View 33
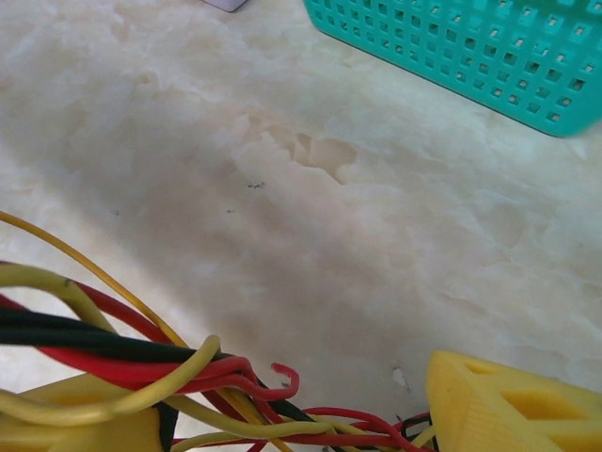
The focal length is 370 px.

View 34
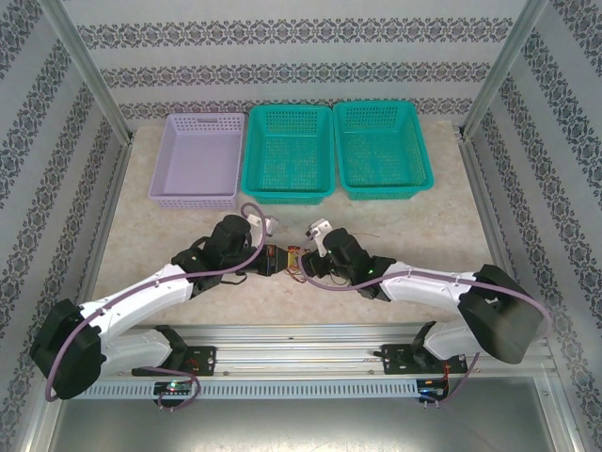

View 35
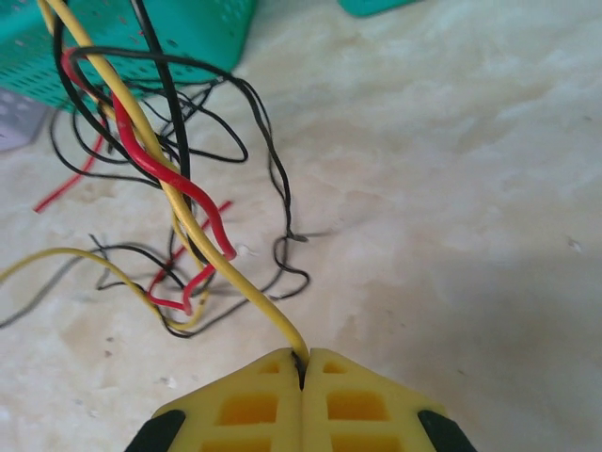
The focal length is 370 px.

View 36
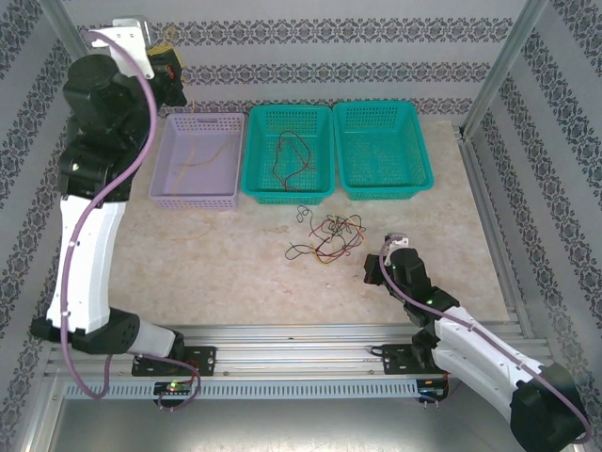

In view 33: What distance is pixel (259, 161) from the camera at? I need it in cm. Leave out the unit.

22.3

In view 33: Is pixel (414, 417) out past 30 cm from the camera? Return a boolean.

False

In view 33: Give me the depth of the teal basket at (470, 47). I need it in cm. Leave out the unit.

19.0

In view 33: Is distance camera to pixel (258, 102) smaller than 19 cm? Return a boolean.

False

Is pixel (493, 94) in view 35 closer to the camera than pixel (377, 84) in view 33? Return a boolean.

True

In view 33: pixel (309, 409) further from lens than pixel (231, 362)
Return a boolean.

True

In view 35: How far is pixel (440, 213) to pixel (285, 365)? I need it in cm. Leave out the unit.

11.5

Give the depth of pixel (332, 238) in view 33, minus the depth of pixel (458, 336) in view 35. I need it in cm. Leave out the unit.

5.3

